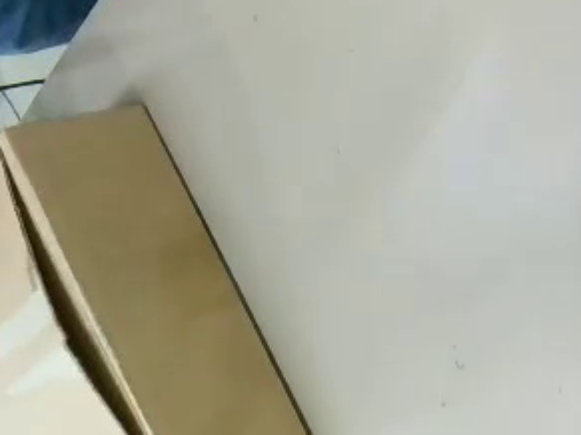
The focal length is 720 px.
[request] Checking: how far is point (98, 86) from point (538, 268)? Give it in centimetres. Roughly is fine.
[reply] 31 centimetres
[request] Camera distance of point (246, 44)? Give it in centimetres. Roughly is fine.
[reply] 39 centimetres
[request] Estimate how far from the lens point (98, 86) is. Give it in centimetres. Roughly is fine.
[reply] 48 centimetres
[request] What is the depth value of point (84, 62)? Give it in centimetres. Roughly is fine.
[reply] 48 centimetres
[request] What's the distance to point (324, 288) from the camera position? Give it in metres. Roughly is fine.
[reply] 0.39 metres
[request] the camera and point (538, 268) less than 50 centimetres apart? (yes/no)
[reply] yes
